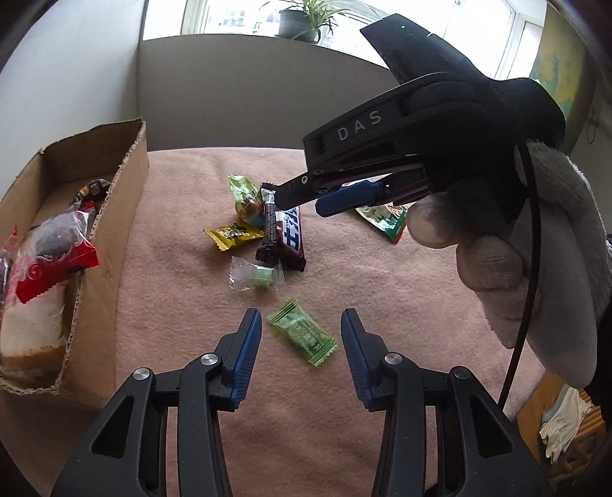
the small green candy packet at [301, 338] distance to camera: 148 millimeters
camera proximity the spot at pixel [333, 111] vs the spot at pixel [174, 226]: the spot at pixel [174, 226]
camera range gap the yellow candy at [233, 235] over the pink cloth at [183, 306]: 30 millimeters
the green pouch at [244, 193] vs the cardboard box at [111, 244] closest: the cardboard box
